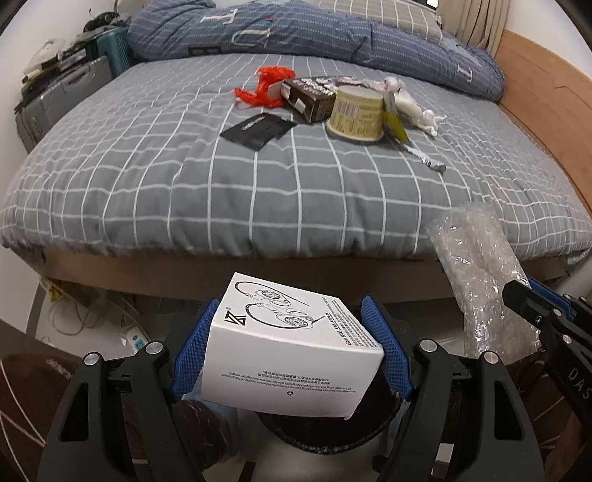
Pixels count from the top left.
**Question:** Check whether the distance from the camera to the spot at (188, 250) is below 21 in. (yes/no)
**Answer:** yes

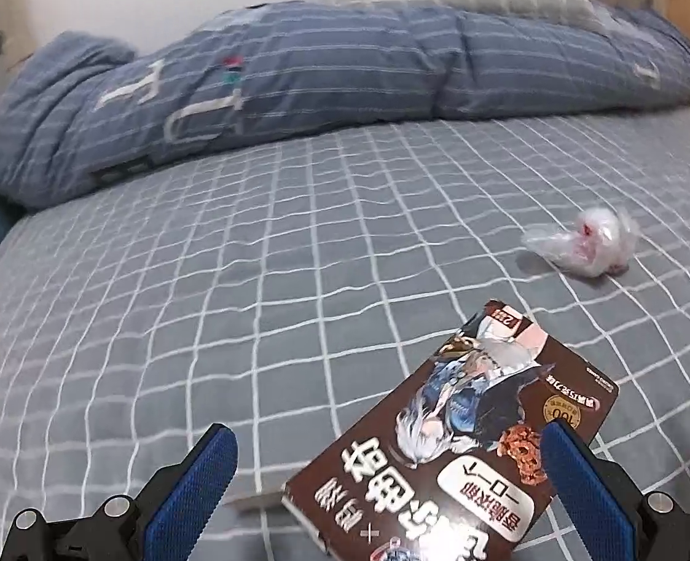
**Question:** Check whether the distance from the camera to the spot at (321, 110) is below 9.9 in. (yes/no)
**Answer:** no

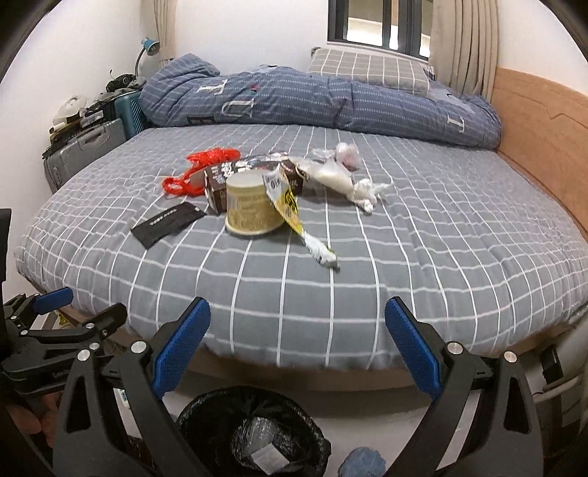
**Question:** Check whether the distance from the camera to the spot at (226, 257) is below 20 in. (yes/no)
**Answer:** yes

